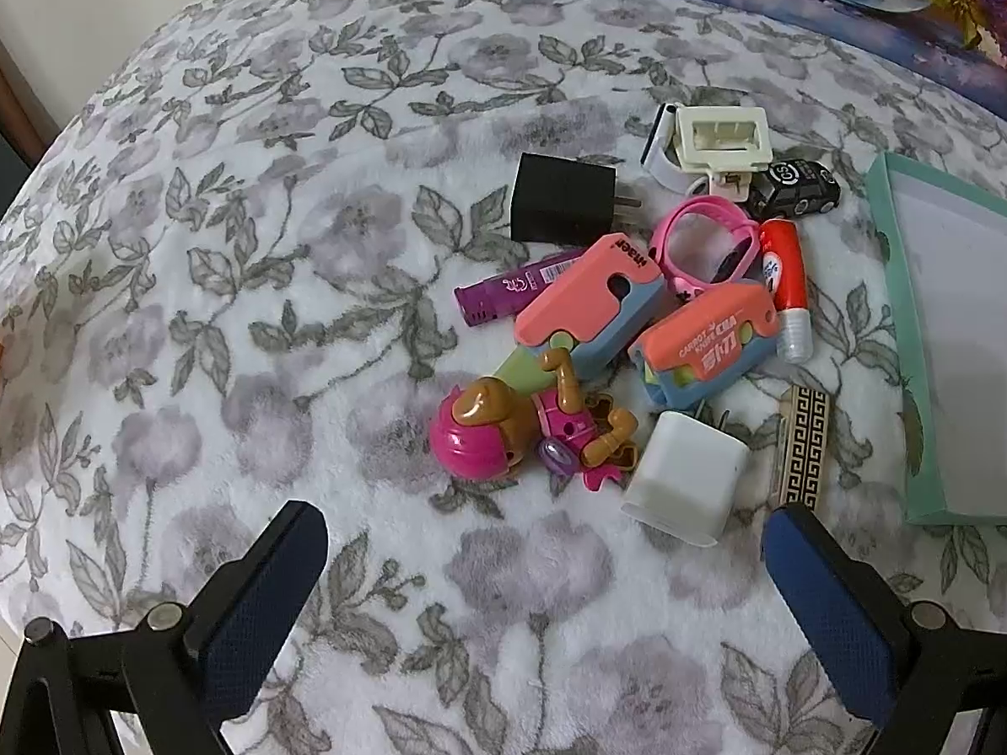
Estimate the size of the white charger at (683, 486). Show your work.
True size ~ 4.6 cm
Endpoints: (664, 533), (709, 425)
Apparent size = sqrt((709 - 664)**2 + (533 - 425)**2) = 117 px
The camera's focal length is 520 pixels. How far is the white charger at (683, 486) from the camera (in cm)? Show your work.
Depth = focal length * true size / apparent size = 520 * 4.6 / 117 = 20.4 cm
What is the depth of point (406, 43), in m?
0.359
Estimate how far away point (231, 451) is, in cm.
22.1
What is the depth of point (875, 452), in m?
0.220
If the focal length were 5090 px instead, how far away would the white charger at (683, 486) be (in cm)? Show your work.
Depth = focal length * true size / apparent size = 5090 * 4.6 / 117 = 200.1 cm
